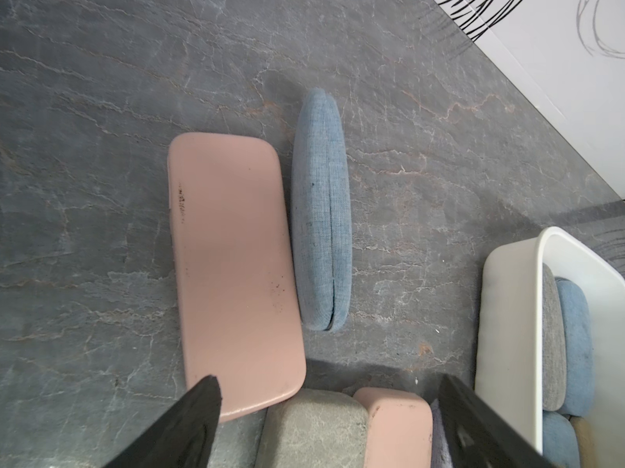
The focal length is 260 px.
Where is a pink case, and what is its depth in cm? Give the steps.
Position in the image: (241, 327)
Endpoints: (177, 280), (292, 267)
Size in pixels = √((292 - 177)² + (280 - 267)²) = 116 px
Actual size ≈ 6.7 cm
Depth = focal length · actual size / size in pixels = 260 · 6.7 / 116 = 15.0 cm
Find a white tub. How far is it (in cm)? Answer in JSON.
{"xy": [509, 342], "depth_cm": 25.1}
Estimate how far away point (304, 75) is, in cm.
24.5
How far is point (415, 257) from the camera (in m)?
0.276
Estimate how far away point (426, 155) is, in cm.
31.0
